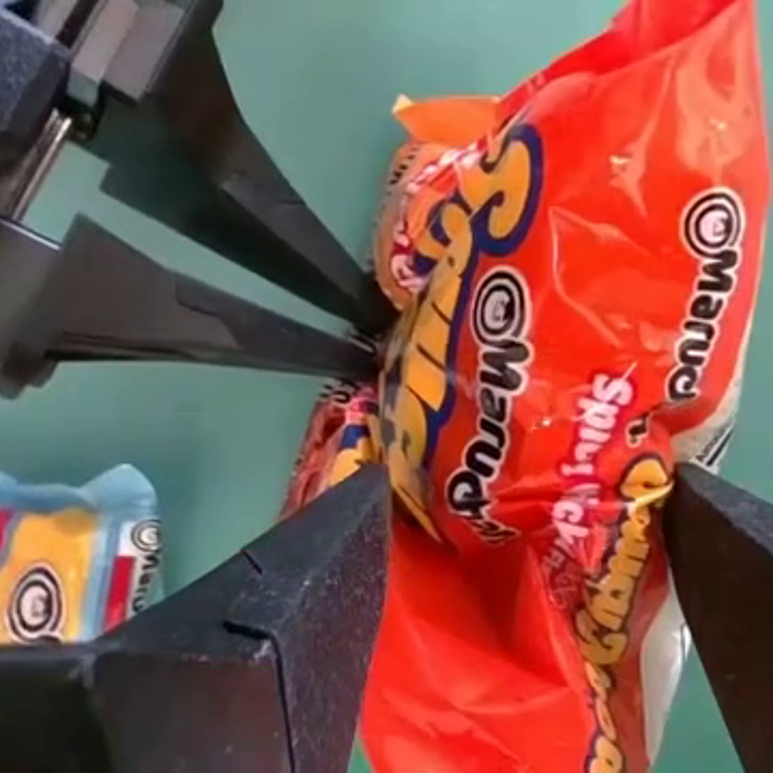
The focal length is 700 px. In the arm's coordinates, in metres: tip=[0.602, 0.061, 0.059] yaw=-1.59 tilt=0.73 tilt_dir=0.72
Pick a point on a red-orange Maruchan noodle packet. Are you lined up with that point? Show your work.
Red-orange Maruchan noodle packet: at (589, 323)
Spot straight below the gripper: (546, 506)
Error right in the picture ≈ 0.012 m
Error up in the picture ≈ 0.025 m
Picture right, in the arm's axes = (cos(yaw), sin(yaw)) = (cos(-1.59), sin(-1.59)) = (-0.019, -1.000)
Picture up, in the arm's axes = (-sin(yaw), cos(yaw)) = (1.000, -0.019)
Move = error right × picture right + error up × picture up = 0.012 × (-0.019, -1.000) + 0.025 × (1.000, -0.019) = (0.025, -0.012) m
Target = tip + move = (0.602, 0.061) + (0.025, -0.012) = (0.627, 0.049) m
Distance to move = √(0.025² + (-0.012)²) = 0.028 m
Lined up (within 0.02 m)? 0.028 ≥ 0.02, so no
